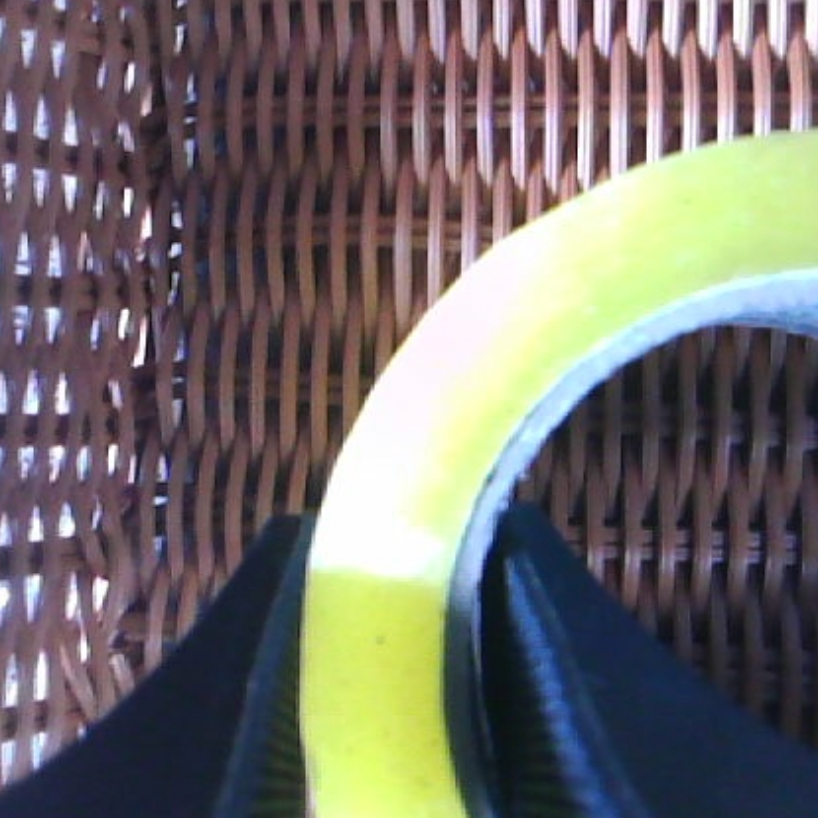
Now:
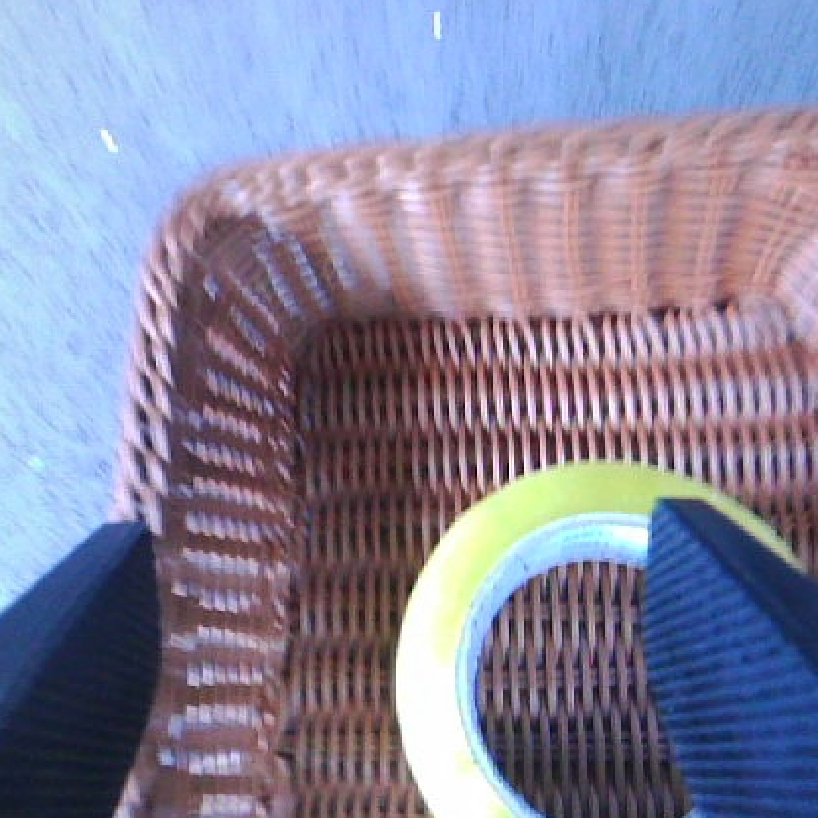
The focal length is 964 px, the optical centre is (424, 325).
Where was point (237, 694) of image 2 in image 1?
[13, 563]
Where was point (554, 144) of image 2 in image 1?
out of view
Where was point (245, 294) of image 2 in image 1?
out of view
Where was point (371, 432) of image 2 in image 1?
[302, 62]
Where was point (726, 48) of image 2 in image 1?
out of view
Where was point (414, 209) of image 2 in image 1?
out of view
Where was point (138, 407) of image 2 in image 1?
out of view
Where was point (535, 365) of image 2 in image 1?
out of view
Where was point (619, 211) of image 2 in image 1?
out of view
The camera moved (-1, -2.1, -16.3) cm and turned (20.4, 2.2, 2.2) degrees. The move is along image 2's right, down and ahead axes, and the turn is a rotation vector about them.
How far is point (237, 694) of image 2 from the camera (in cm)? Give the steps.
Same point in image 1: (13, 563)
Lens distortion: small
Without the rotation = (13, 563) rotated by (-20.4, -2.2, -2.2) degrees = (-92, 1013)
Shift in x = -92 − 237 = -329 px
Pixels from centre = -92 − 424 = -516 px
Depth = (focal length × move right − pixels from centre × move ahead) ÷ shift = (964 × (-1) − (-516) × (-16.3)) ÷ (-329) = (-964 − 8410.8) ÷ (-329) = -9374.8 ÷ (-329) = 28.5 cm
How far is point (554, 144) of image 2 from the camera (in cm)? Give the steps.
Same point in image 1: out of view, so can't triangulate
Estimated depth ≈ 30.3 cm
